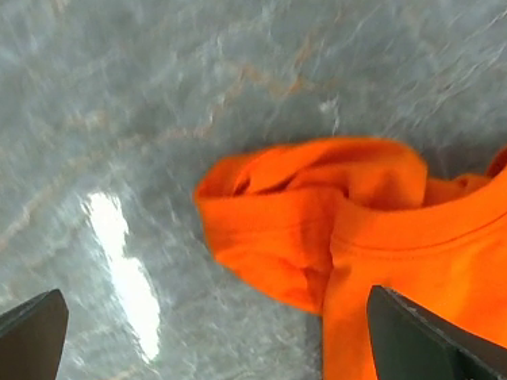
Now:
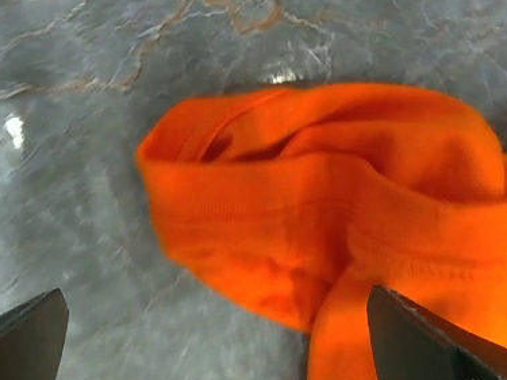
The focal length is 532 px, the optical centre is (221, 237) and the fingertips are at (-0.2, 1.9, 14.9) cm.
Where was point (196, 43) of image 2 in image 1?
[248, 105]
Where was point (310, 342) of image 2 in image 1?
[322, 323]
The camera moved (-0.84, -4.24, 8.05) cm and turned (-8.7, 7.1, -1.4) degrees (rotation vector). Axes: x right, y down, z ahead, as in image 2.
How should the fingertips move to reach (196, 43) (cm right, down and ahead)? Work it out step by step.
In image 1: (248, 105)
Lens distortion: small
Corrected for the turn = (248, 105) rotated by (8.7, -7.1, 1.4) degrees = (186, 15)
Shift in y = 15 - 43 = -28 px
Pixels from centre = 15 - 237 = -222 px
Depth = (focal length * move down - pixels from centre * move ahead) / shift = (532 * (-4.24) - (-222) * 8.05) / (-28) = (-2255.68 - (-1787.1)) / (-28) = -468.58 / (-28) = 16.7 cm
Right of the camera = (x - centre x) * depth / focal length = (196 - 221) * 16.7 / 532 = -0.8 cm
Down from the camera = (y - centre y) * depth / focal length = (43 - 237) * 16.7 / 532 = -6.1 cm
Offset = (right, down, depth) - fingertips = (-0.8, -6.1, 16.7) - (-0.2, 1.9, 14.9) = (-0.6, -8.0, 1.8) cm
Is that point where the fingertips would close? no
